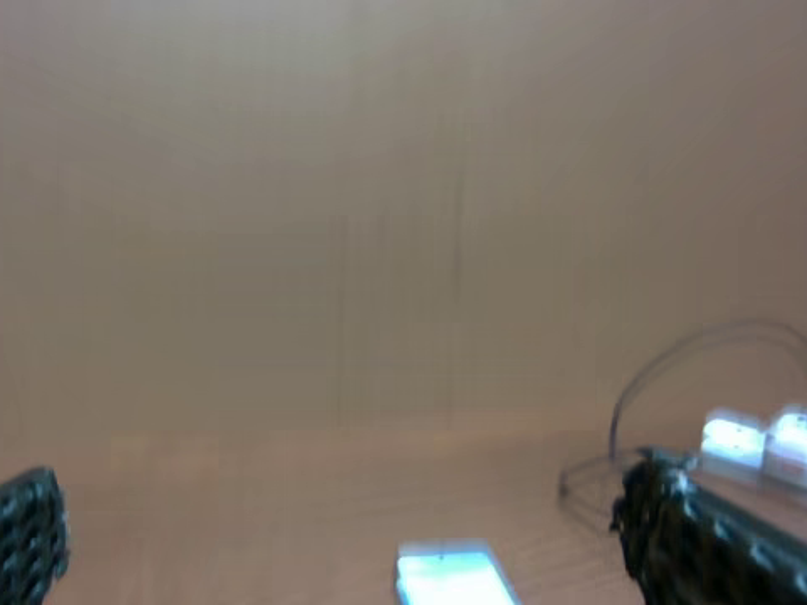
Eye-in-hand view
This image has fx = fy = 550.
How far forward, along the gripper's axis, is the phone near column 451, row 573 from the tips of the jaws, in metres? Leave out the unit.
0.203
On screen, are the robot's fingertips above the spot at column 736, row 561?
yes
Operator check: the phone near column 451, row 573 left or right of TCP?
right
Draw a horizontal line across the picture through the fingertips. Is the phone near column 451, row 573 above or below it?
below
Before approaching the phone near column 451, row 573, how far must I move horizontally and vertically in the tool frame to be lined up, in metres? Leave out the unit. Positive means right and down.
0.092, 0.285
